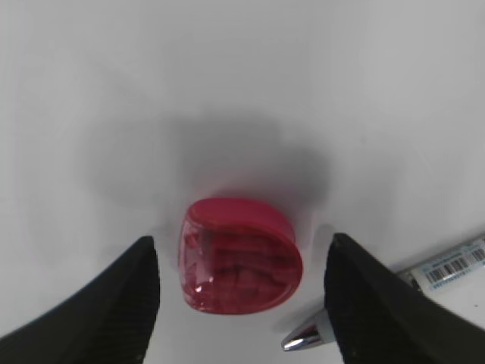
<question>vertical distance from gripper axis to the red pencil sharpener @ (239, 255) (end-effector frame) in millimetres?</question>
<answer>Down: 3 millimetres</answer>
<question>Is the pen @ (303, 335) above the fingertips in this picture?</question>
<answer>No</answer>
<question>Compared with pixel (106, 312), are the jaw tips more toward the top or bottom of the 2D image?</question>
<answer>Top</answer>
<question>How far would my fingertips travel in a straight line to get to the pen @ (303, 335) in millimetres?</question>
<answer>~51 millimetres</answer>
